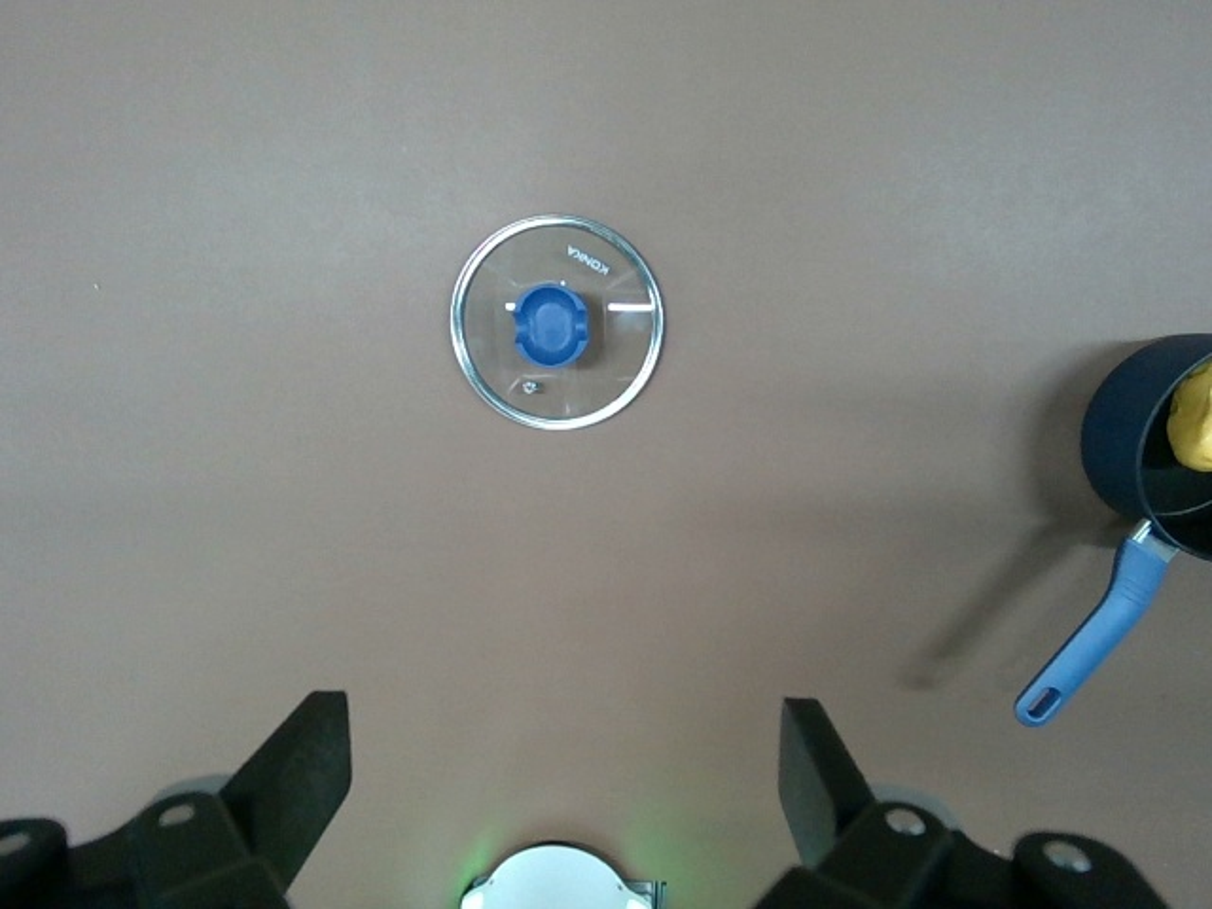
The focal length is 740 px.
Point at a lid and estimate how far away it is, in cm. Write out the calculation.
Pixel: (557, 317)
Edges: (556, 216), (556, 428)
Apparent size = 428 - 216 = 212 px
True size ~ 17.1 cm
Distance from the camera = focal length * true size / apparent size = 740 * 17.1 / 212 = 59.7 cm
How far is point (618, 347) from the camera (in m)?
0.603
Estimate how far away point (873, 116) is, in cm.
55.9
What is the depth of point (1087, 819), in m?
0.681
